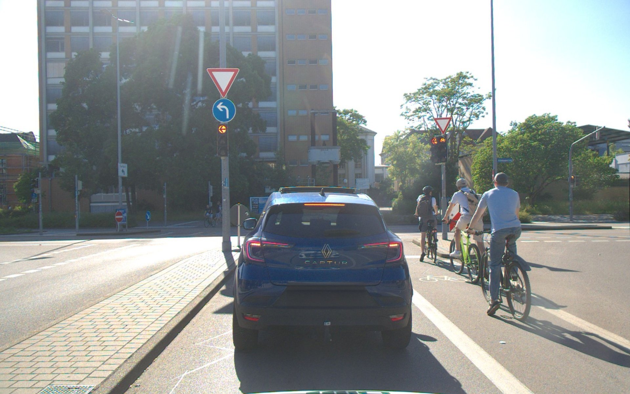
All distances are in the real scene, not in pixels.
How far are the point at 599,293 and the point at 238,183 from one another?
46.7 metres

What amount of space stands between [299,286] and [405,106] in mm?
66517

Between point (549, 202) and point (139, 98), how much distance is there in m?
38.6

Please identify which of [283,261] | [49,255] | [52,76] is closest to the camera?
[283,261]

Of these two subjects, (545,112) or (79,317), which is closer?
(79,317)

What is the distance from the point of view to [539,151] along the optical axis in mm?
41650

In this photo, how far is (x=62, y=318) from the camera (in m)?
6.68

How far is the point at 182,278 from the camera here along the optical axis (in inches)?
360

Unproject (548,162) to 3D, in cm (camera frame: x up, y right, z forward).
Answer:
(233, 1773, 4121)

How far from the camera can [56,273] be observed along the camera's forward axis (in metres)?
11.4

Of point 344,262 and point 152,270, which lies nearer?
point 344,262

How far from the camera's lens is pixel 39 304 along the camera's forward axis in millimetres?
7848

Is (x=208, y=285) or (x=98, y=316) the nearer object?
(x=98, y=316)

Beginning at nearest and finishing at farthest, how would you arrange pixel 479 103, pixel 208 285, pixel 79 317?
1. pixel 79 317
2. pixel 208 285
3. pixel 479 103

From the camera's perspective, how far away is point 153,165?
4929 centimetres

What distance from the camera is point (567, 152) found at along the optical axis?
41421mm

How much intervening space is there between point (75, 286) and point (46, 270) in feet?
11.3

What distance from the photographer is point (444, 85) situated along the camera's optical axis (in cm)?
7008

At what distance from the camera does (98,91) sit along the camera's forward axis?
162 feet

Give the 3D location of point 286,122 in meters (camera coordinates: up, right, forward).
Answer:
(10.21, -5.00, 79.49)

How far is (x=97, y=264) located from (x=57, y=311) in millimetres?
5865

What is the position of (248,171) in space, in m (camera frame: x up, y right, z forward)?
(2.34, -8.11, 59.58)

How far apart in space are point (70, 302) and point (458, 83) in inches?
2510
